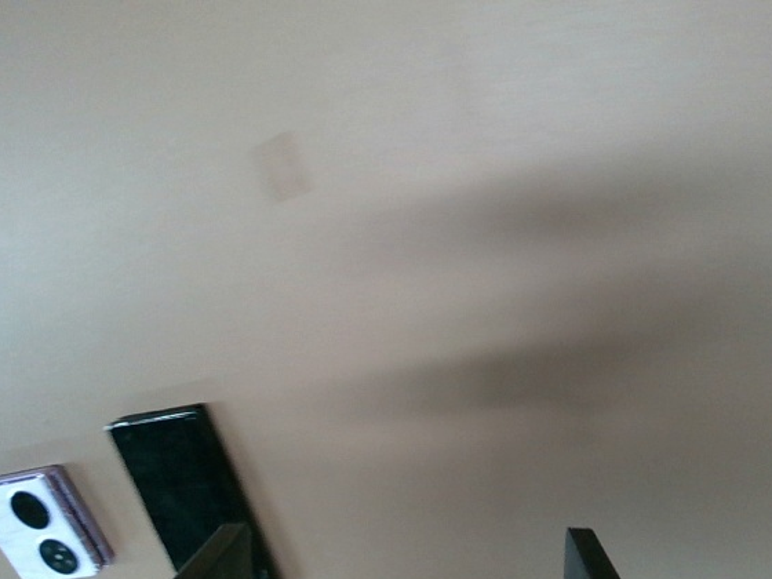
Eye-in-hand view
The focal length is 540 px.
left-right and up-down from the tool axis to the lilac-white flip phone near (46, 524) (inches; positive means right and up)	[-10.5, -3.4]
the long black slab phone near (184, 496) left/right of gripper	left
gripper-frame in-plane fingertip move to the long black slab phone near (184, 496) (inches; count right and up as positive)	[-6.1, -2.2]
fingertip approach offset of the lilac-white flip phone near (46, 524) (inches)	7.8
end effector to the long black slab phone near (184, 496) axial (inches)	6.8
